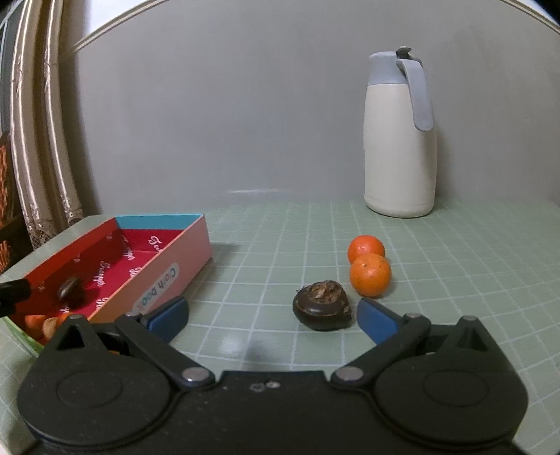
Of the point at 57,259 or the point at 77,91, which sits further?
the point at 77,91

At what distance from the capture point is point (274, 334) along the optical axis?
20.9cm

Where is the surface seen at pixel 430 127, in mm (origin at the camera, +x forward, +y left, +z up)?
(281, -210, 149)

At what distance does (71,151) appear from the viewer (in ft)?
1.95

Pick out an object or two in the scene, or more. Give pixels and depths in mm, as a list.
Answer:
- cream thermos jug [399, 140]: 340 mm

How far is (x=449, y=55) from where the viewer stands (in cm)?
35.3

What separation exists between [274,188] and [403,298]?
39.3 centimetres

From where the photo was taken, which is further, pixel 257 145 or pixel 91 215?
pixel 91 215

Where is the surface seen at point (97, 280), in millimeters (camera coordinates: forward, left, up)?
(297, 242, -58)

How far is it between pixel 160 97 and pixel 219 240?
410 millimetres

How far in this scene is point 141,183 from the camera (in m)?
0.62

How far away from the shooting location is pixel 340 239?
0.36m

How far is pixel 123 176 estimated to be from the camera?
62.3 centimetres

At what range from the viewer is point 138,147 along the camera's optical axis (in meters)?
0.58

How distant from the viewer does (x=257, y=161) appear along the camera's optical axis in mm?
543

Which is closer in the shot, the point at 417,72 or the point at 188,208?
the point at 417,72

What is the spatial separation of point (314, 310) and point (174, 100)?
55.7 cm

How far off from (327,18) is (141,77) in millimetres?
459
